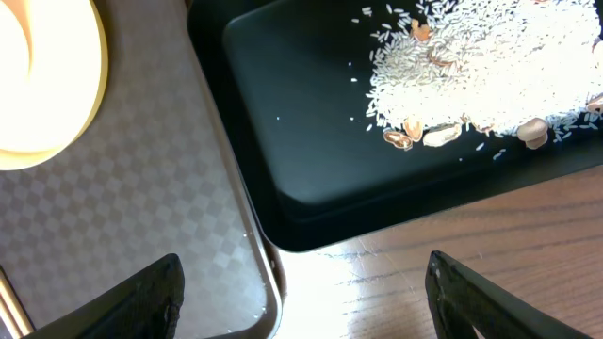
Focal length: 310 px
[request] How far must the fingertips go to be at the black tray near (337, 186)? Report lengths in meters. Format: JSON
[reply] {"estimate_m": 0.151}
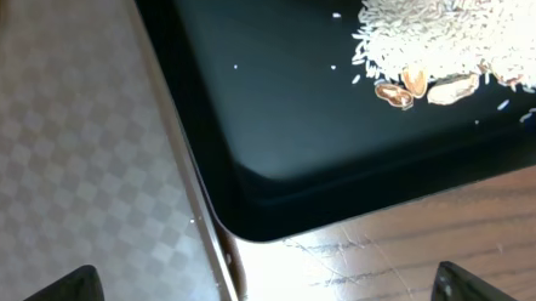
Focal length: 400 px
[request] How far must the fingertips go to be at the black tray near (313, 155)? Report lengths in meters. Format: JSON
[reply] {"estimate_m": 0.149}
